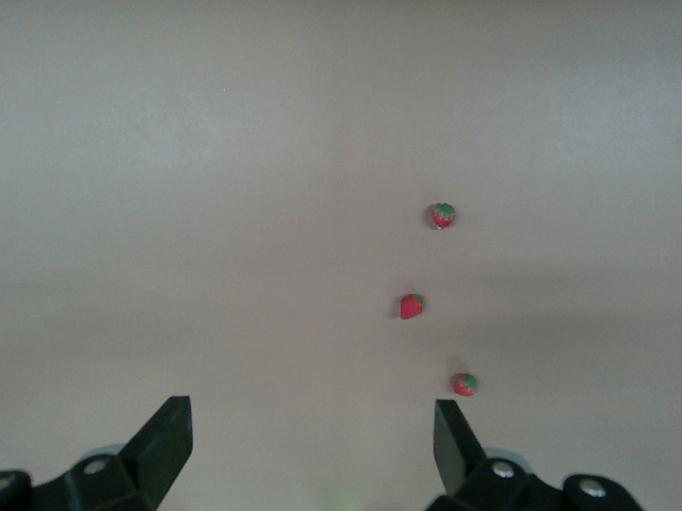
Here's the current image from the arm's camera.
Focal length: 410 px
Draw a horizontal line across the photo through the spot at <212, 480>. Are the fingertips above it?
yes
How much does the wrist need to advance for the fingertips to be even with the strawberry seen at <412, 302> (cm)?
about 42.1 centimetres
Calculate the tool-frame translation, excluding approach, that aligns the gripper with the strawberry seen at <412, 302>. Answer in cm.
right 11.3 centimetres / down 5.5 centimetres
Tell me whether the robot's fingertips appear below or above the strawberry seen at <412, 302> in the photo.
below
